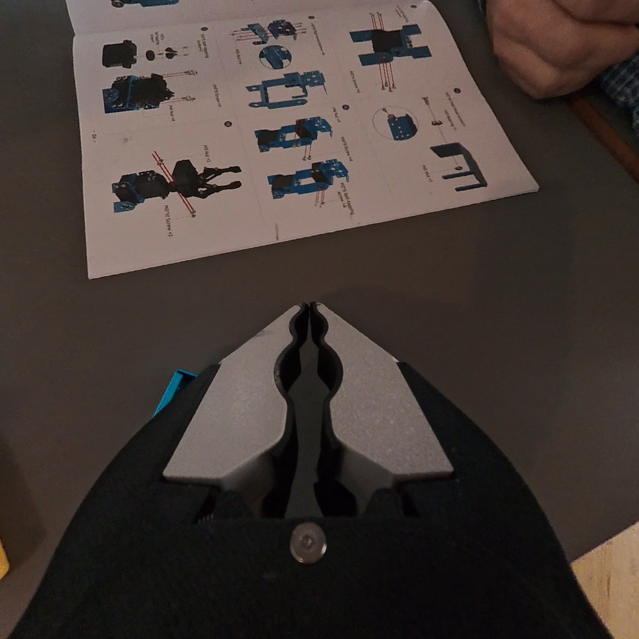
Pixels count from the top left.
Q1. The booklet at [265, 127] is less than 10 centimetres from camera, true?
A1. no

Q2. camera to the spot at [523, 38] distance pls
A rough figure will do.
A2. approx. 21 centimetres

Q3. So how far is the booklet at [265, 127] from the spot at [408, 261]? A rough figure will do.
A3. approx. 14 centimetres

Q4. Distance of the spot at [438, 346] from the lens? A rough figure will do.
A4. approx. 17 centimetres

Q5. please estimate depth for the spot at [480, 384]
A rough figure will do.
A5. approx. 16 centimetres

